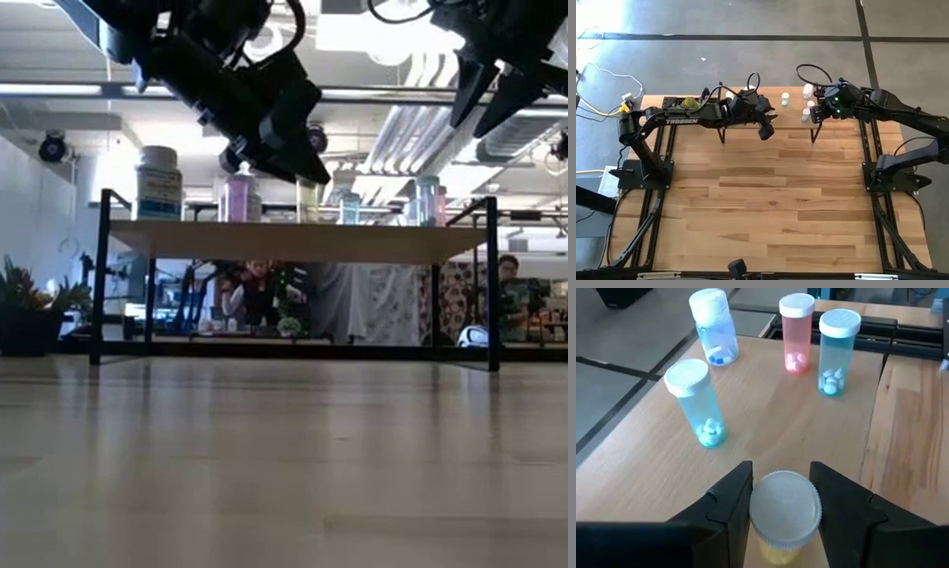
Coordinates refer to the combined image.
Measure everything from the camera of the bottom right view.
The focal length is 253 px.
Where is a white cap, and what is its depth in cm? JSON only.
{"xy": [782, 510], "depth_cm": 8.6}
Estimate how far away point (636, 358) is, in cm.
203.7
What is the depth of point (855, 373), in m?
0.216
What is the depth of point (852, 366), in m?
0.221
